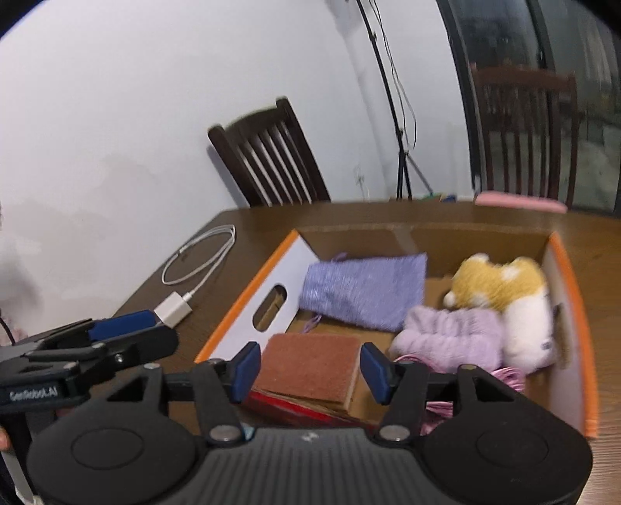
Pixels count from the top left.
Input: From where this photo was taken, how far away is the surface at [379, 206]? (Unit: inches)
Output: 20.3 in
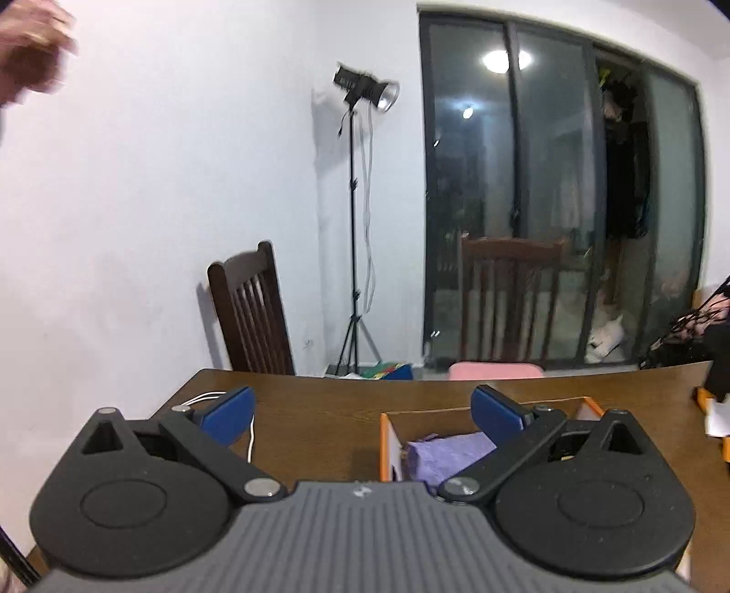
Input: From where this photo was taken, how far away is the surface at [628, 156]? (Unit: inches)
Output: 85.2 in
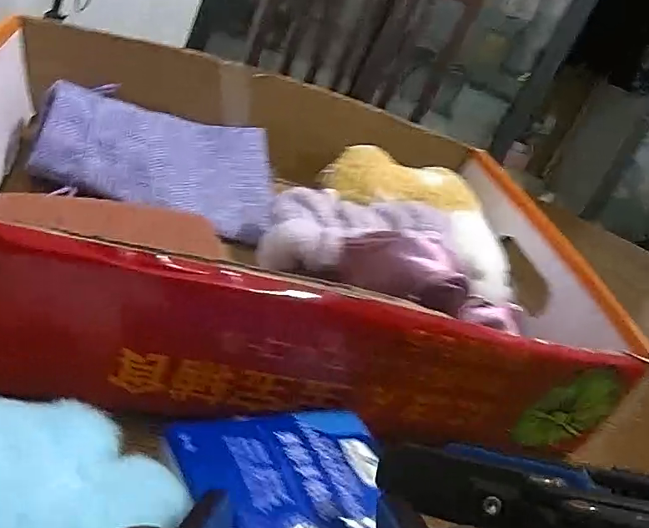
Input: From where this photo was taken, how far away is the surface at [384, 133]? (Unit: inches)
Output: 16.5 in
